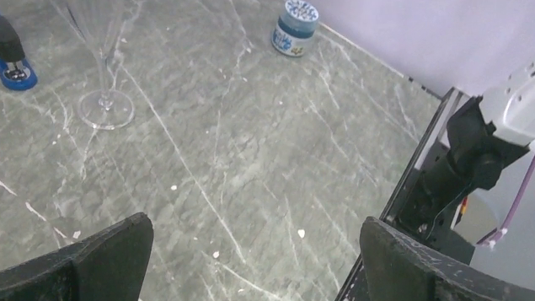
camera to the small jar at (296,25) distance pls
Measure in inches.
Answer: Roughly 23 in.
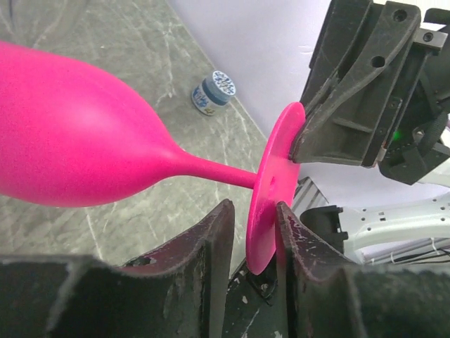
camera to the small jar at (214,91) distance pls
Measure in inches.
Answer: Roughly 23 in.
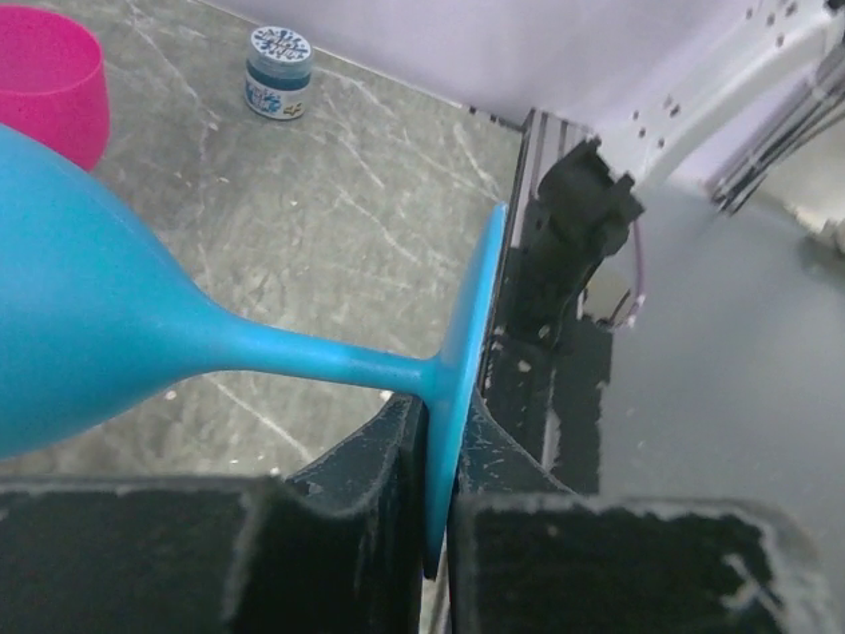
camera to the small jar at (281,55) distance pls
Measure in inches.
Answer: Roughly 22 in.
